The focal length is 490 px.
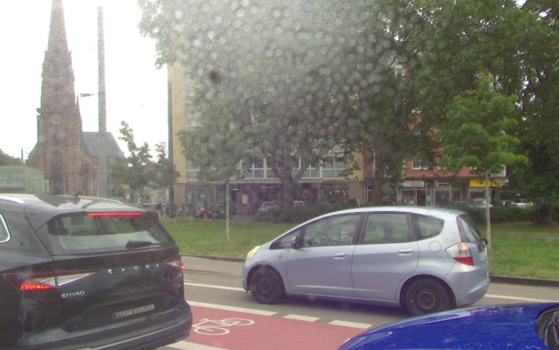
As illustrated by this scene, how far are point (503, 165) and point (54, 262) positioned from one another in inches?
477

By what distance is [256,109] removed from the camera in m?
41.1

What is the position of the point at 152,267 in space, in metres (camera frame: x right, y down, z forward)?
(-1.04, 0.72, 3.96)

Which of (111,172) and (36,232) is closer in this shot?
(36,232)

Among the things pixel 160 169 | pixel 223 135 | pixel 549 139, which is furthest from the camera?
pixel 160 169

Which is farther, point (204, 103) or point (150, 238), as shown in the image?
point (204, 103)

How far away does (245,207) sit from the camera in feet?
167

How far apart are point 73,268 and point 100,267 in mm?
188

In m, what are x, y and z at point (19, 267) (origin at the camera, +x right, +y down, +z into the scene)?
(-1.75, 0.60, 3.26)

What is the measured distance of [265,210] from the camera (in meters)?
44.9

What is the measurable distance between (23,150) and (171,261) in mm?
74898

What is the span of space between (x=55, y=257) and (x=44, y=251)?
0.26ft

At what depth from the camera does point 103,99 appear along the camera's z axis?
23.0m

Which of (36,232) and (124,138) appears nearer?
(36,232)

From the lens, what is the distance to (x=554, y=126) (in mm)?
27013

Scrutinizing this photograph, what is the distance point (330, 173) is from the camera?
169 ft

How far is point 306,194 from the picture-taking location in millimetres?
51339

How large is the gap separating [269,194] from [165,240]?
4790cm

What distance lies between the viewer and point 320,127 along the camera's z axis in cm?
2648

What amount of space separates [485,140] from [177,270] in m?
11.8

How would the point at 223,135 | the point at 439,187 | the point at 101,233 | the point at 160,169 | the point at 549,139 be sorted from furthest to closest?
the point at 439,187 > the point at 160,169 > the point at 549,139 > the point at 223,135 > the point at 101,233

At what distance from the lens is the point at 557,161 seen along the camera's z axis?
24.1m

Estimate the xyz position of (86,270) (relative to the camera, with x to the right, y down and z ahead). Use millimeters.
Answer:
(-1373, 651, 3454)
